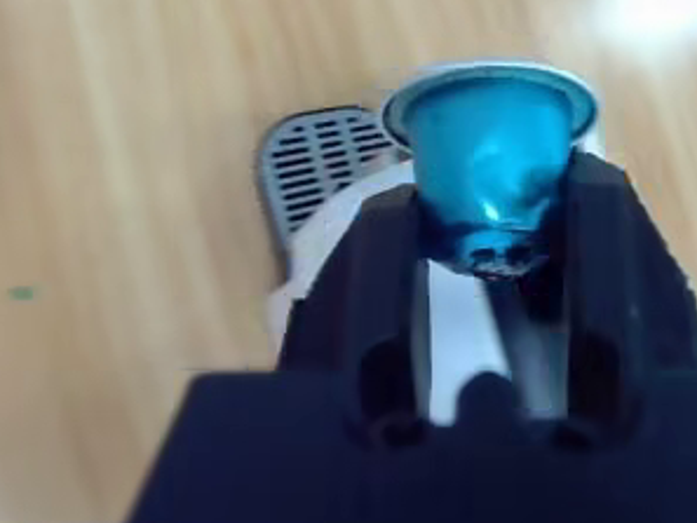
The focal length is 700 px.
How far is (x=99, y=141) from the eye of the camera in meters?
0.391

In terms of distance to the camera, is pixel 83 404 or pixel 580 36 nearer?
pixel 83 404

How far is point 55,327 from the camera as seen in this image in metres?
0.375

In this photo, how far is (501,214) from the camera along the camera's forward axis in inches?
3.91

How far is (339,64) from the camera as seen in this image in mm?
428

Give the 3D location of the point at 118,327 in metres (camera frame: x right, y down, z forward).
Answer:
(-0.112, 0.032, 0.381)

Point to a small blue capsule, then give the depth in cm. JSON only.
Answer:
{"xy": [486, 155], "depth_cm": 10.1}

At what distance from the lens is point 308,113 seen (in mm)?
394

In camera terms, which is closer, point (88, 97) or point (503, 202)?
point (503, 202)

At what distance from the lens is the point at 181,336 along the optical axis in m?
0.387

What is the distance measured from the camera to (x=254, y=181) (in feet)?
1.333

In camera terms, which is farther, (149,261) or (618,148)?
(618,148)

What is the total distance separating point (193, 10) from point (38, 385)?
0.213 metres

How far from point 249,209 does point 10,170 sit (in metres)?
0.113

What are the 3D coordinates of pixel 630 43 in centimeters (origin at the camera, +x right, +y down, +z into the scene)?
(20.8, -16.3, 48.4)

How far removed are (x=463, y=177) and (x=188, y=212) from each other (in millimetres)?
312

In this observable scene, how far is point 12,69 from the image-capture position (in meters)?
0.386

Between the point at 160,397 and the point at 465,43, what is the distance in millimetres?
280
